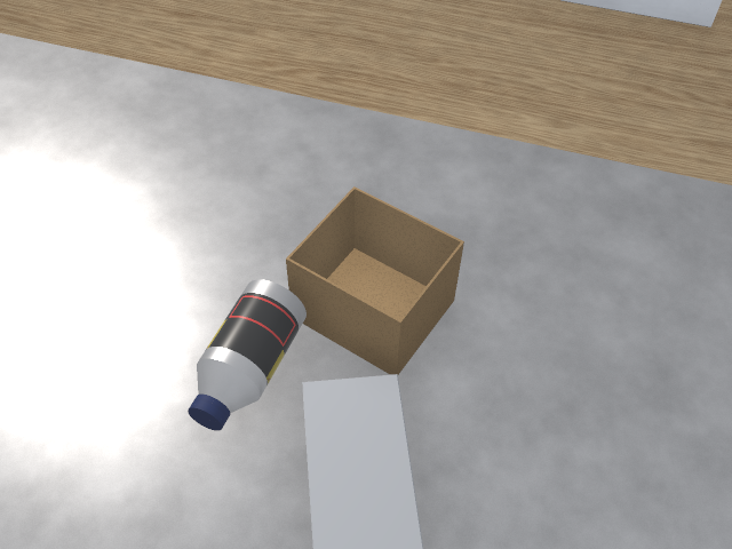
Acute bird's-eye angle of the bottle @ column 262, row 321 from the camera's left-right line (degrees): 67
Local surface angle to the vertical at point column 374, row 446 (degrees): 90
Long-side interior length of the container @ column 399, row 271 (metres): 0.106
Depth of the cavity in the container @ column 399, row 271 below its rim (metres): 0.081
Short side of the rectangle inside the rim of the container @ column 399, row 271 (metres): 0.093
